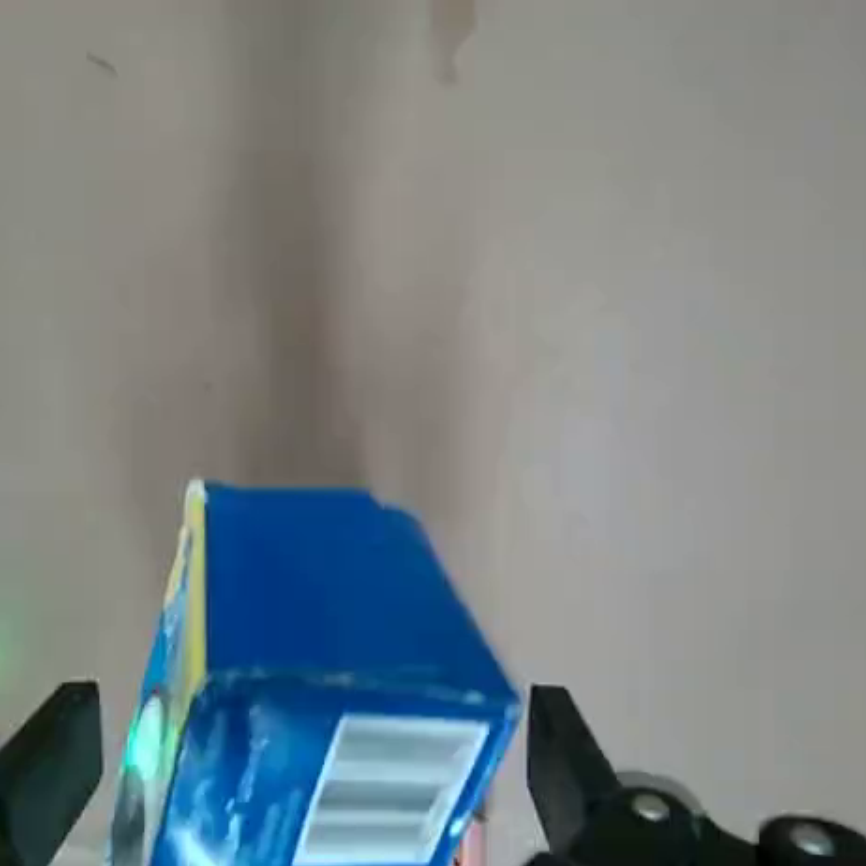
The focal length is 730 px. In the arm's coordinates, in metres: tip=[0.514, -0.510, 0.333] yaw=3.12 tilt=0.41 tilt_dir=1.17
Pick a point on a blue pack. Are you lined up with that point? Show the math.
Blue pack: at (323, 726)
Going straight down, the gripper lands at: (319, 696)
Offset right in the image: about 0.002 m
Offset up in the image: about -0.001 m
Image right, in the arm's axes = (cos(yaw), sin(yaw)) = (cos(3.12), sin(3.12)) = (-1.000, 0.022)
Image up, in the arm's axes = (-sin(yaw), cos(yaw)) = (-0.022, -1.000)
Move = offset right * image right + offset up * image up = 0.002 * (-1.000, 0.022) + (-0.001) * (-0.022, -1.000) = (-0.002, 0.001) m
Target = tip + move = (0.514, -0.510) + (-0.002, 0.001) = (0.512, -0.509) m
Length of the move = sqrt((-0.002)^2 + 0.001^2) = 0.002 m
Lined up (within 0.02 m)? 0.002 < 0.02, so yes
